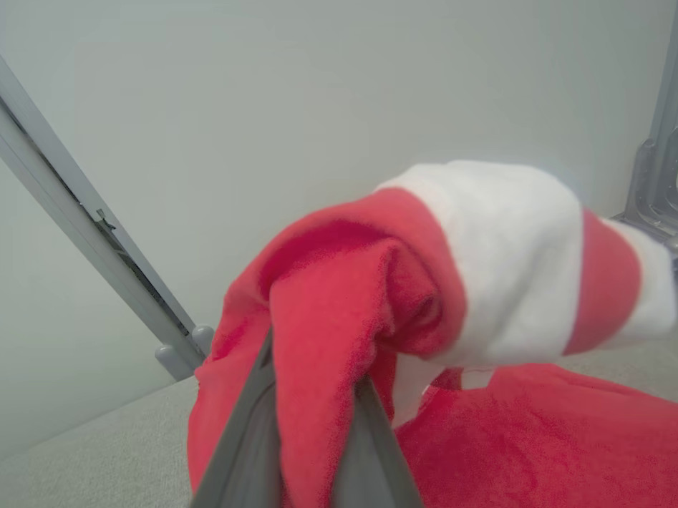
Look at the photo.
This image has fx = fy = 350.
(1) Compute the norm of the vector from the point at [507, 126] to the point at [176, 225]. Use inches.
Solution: 21.1 inches
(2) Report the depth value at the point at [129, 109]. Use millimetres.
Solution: 409 millimetres
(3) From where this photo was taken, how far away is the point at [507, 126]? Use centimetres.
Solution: 57.4 centimetres
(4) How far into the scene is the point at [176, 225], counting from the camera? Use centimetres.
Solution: 50.3 centimetres
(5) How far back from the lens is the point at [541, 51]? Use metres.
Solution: 0.525 metres
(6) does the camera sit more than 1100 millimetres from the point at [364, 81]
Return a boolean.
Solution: false
